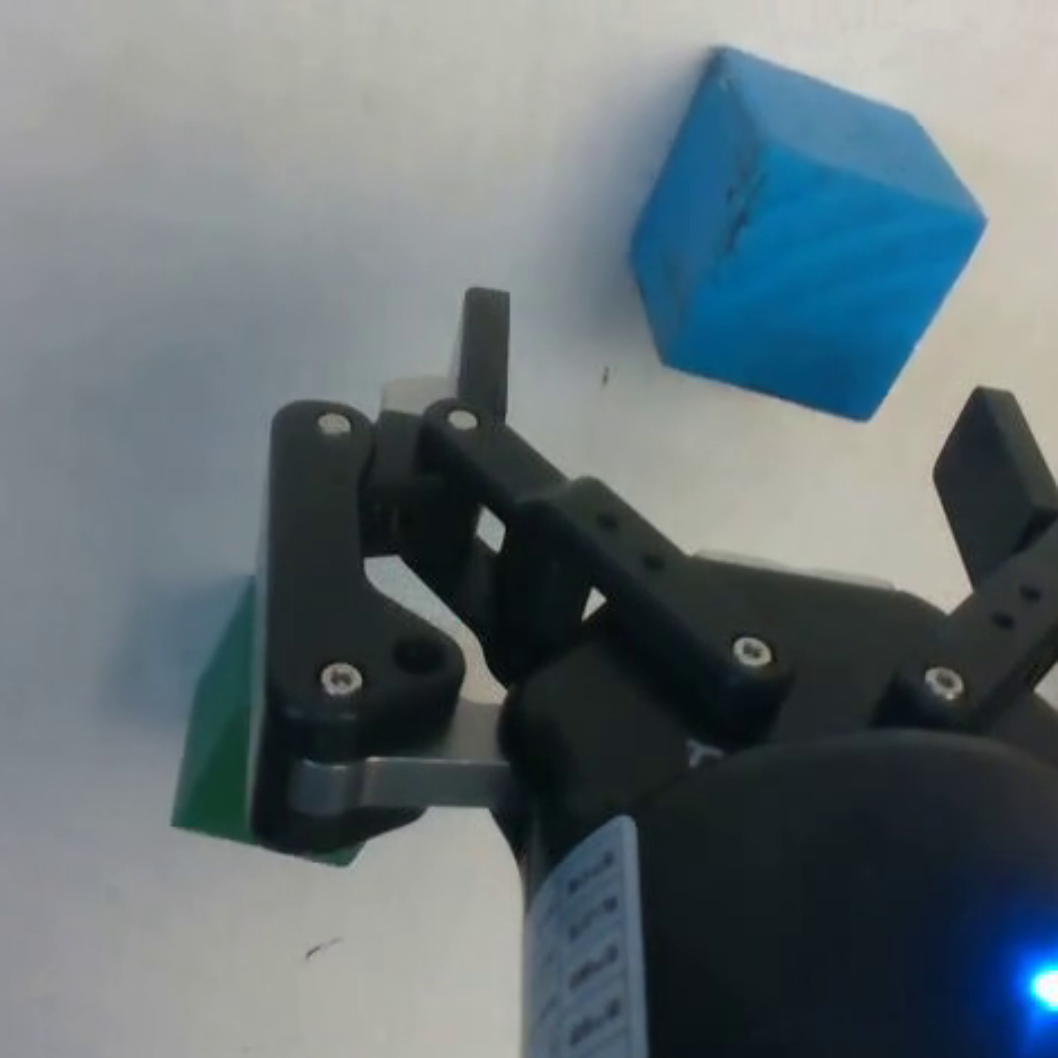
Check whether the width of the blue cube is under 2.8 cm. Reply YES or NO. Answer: NO
